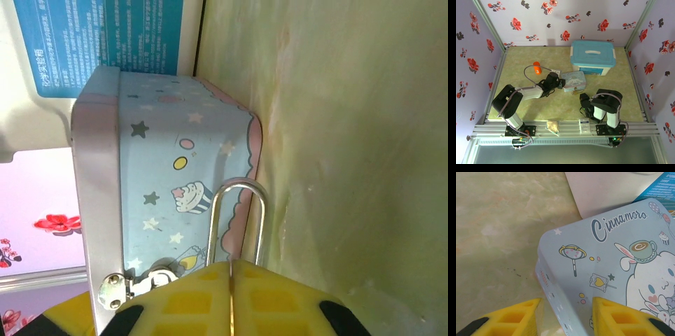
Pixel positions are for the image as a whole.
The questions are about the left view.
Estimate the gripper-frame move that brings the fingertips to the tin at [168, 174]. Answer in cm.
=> Go 2.5 cm to the left, 2.3 cm up and 3.0 cm forward.
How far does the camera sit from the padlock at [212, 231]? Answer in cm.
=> The depth is 11.7 cm.
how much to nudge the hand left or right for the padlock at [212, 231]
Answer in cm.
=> Maybe 0.7 cm to the left.
